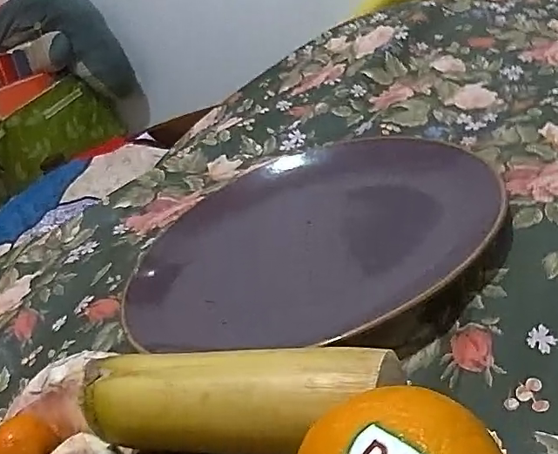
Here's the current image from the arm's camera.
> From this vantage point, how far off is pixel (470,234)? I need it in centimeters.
I'd estimate 21.6 centimetres.
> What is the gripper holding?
No gripper is clearly visible.
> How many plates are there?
Just one.
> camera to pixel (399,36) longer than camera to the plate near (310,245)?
Yep.
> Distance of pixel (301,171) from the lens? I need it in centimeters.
Maybe 33.7 centimetres.
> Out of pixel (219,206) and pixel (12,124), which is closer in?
Pixel (219,206) is in front.
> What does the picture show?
A dark purple plate sits on a dark green floral cloth, with a pale yellow-green cylindrical piece and orange fruit-like objects in front of it.
